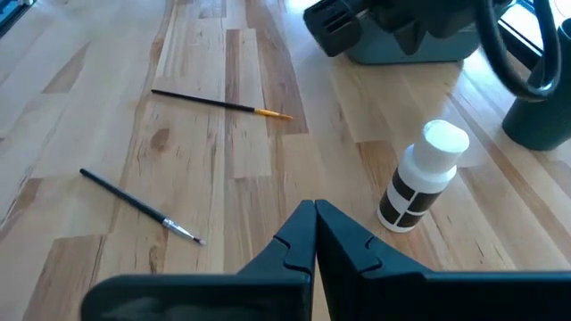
**The white-capped bottle at <419, 182> — how wide is it in reality?**
around 33 mm

